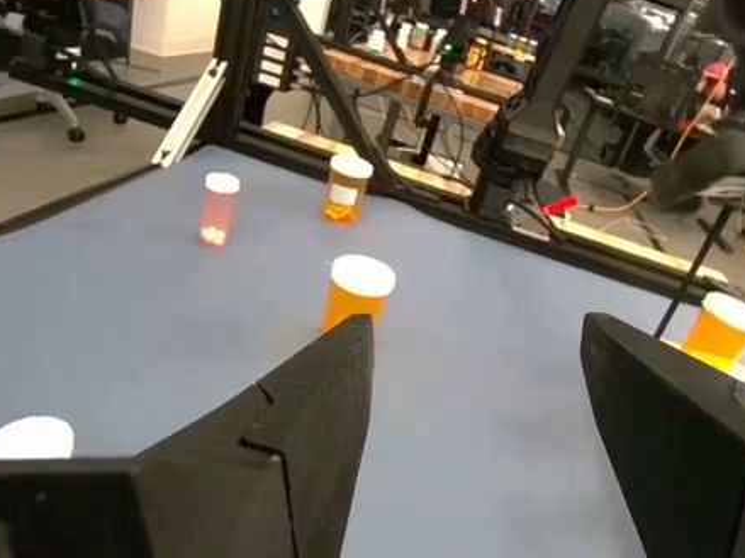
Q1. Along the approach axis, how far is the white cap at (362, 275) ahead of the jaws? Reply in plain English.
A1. 26.4 cm in the pointing direction.

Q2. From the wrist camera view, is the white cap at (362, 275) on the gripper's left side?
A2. yes

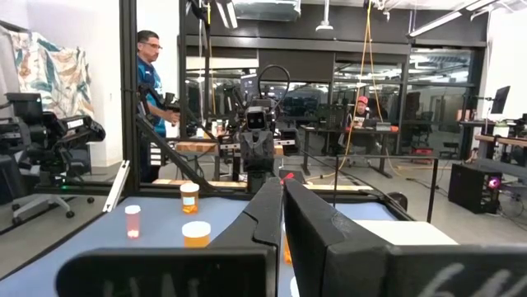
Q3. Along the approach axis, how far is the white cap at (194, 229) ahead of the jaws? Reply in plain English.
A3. 27.0 cm in the pointing direction.

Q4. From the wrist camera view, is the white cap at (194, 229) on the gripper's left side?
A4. yes

